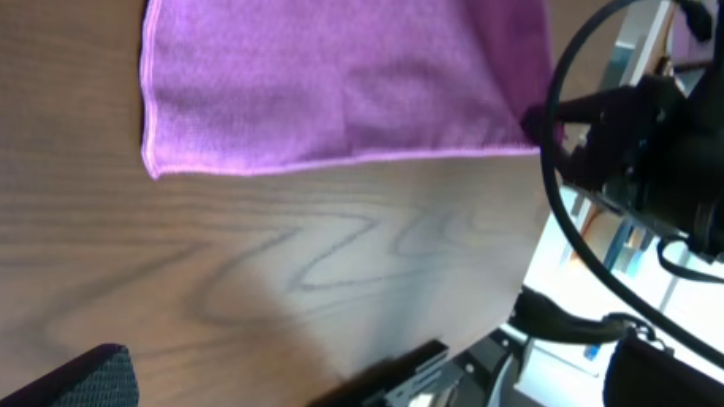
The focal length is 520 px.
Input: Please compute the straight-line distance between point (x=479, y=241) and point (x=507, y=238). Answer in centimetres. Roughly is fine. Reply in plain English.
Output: In the real scene, point (x=479, y=241) and point (x=507, y=238) are separated by 13 cm, point to point.
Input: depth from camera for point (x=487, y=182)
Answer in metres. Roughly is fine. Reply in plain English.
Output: The camera is separated from point (x=487, y=182) by 0.67 m.
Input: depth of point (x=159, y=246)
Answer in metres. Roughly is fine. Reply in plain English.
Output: The range from the camera to point (x=159, y=246) is 0.29 m.
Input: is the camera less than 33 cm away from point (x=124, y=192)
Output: Yep
